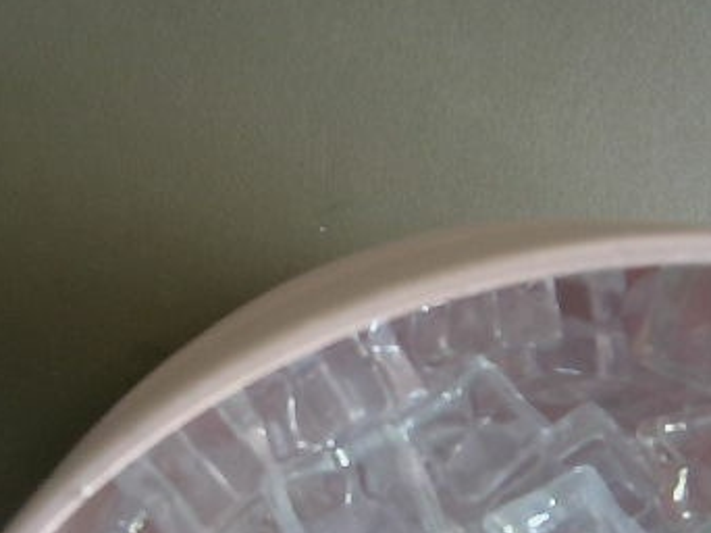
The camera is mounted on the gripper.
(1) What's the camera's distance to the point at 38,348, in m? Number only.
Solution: 0.202
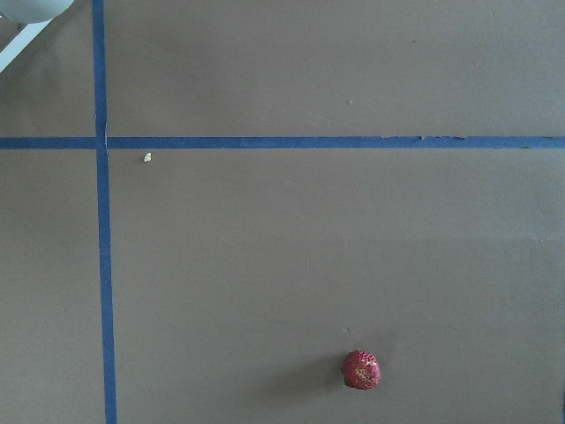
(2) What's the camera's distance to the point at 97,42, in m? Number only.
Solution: 0.335
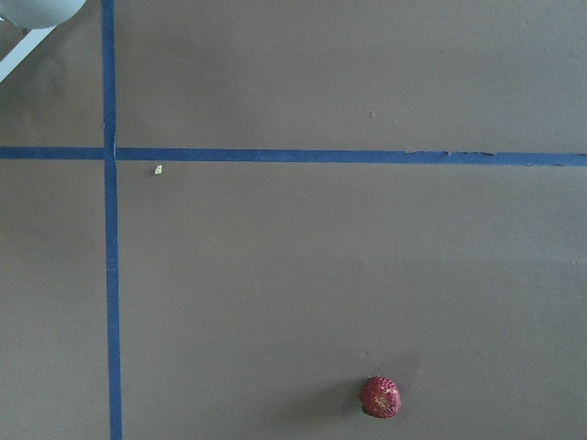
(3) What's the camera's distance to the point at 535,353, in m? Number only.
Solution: 0.343
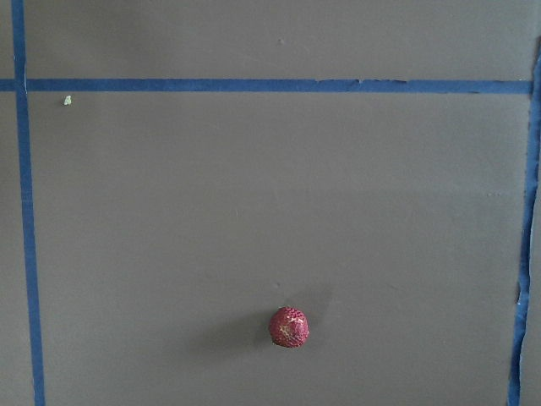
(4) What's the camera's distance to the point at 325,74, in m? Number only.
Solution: 0.298
